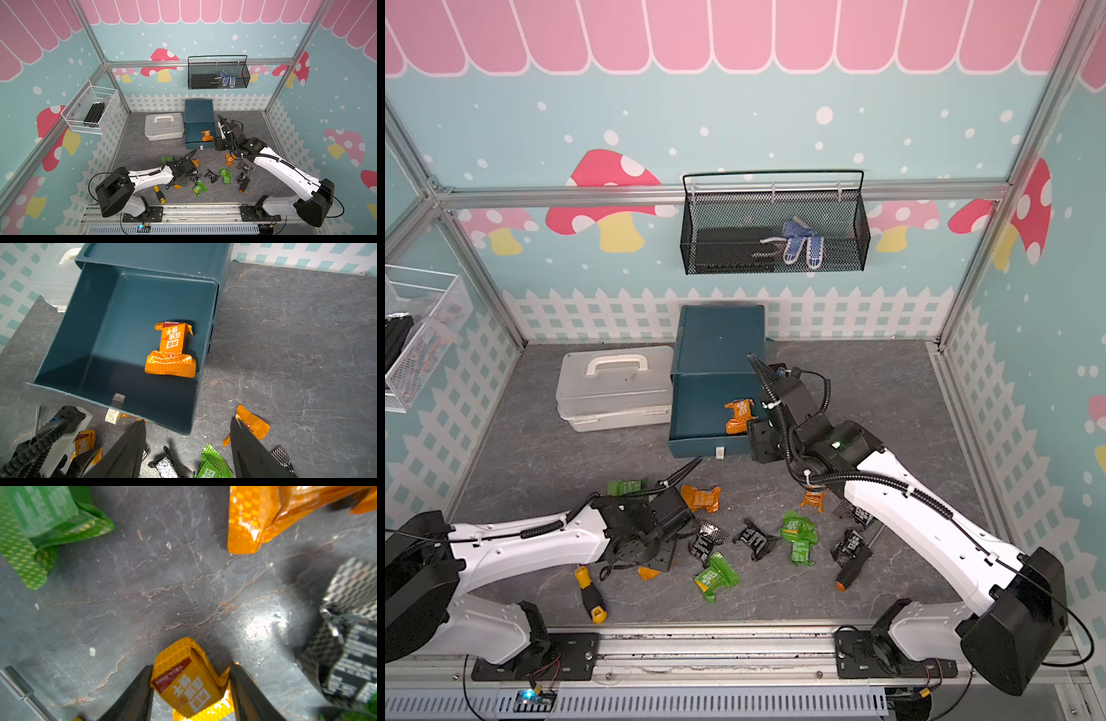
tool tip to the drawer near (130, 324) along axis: 5.8 inches
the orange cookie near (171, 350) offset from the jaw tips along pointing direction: 3.9 inches
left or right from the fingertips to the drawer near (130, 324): Left
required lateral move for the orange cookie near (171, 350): Left
